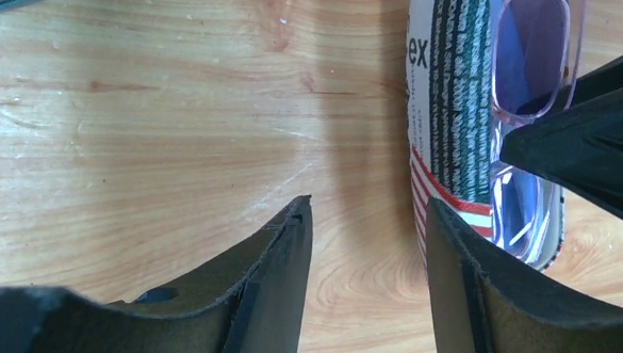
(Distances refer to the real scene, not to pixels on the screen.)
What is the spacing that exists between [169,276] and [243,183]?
4.4 centimetres

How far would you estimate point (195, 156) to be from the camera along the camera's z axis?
17.9cm

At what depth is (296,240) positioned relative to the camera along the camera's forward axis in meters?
0.111

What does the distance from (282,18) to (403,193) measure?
0.099m

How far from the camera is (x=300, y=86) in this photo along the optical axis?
18.9cm

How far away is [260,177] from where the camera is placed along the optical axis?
191mm

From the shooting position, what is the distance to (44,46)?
0.502ft

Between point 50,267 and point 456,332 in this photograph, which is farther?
point 50,267

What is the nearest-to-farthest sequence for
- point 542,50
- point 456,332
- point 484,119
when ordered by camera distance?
point 456,332 → point 484,119 → point 542,50

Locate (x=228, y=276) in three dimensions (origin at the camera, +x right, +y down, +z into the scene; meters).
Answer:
(-0.015, 0.018, 0.088)

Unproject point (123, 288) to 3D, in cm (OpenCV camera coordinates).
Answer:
(-6.8, 4.1, 18.0)

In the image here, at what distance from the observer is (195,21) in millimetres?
168

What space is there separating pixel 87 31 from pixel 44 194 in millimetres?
55

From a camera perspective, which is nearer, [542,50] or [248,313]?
[248,313]

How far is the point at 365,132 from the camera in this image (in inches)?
8.10

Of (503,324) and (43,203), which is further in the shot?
(43,203)

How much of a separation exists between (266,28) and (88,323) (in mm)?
156

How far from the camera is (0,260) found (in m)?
0.162

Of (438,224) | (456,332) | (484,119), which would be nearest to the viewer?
(456,332)

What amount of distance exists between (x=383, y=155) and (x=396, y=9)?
0.217 feet

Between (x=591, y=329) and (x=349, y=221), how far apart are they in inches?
6.83

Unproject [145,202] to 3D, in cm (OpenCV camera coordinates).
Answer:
(-5.9, 0.9, 17.6)

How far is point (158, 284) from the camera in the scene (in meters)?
0.184
